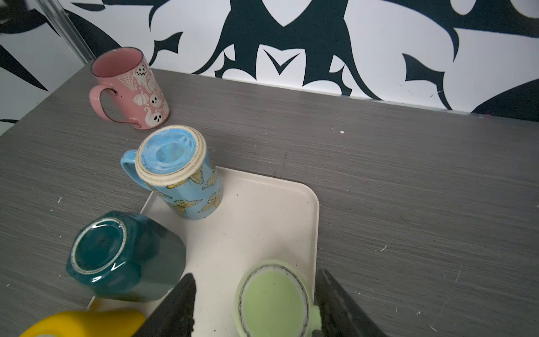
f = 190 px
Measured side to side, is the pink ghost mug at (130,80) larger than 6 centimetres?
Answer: yep
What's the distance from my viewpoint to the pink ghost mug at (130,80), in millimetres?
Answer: 316 millimetres
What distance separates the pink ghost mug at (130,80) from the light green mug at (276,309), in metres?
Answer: 0.374 metres
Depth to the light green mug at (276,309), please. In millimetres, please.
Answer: 153 millimetres
